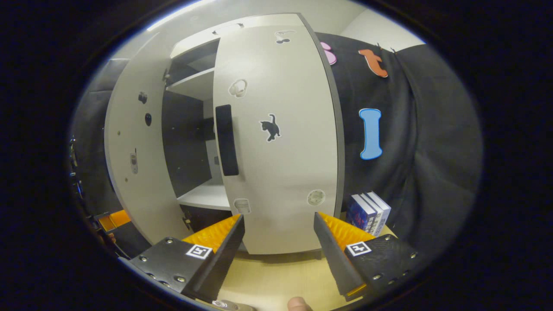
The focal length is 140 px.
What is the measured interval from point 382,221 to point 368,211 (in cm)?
11.0

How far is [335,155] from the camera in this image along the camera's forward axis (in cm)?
28.9

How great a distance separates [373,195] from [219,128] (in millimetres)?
598

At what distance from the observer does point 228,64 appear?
0.906 ft

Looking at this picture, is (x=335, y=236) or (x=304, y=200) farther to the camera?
(x=304, y=200)

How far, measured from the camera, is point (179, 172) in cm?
40.7

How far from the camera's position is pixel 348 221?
48.5 cm

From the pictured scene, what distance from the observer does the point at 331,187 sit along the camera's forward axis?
0.999 ft

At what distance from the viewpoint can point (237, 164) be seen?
0.28m

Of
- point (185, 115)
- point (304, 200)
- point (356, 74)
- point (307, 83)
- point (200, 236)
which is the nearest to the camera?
point (200, 236)

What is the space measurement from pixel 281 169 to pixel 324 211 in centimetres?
16.9

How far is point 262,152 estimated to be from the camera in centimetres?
30.3

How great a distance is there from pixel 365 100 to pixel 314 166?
0.61 m

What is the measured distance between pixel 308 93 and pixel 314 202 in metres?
0.29

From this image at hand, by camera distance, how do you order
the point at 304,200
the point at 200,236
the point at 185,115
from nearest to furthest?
the point at 200,236
the point at 304,200
the point at 185,115

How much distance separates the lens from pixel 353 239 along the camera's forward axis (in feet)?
0.26

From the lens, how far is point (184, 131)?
439 mm

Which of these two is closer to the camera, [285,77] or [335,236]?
[335,236]

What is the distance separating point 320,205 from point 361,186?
0.52m

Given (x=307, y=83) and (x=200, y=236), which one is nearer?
(x=200, y=236)

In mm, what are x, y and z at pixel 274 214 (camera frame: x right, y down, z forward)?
(-9, 166, 335)

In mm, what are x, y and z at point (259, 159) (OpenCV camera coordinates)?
(-40, 2, 307)

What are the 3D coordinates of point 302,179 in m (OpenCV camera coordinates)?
(0.057, 0.055, 0.307)
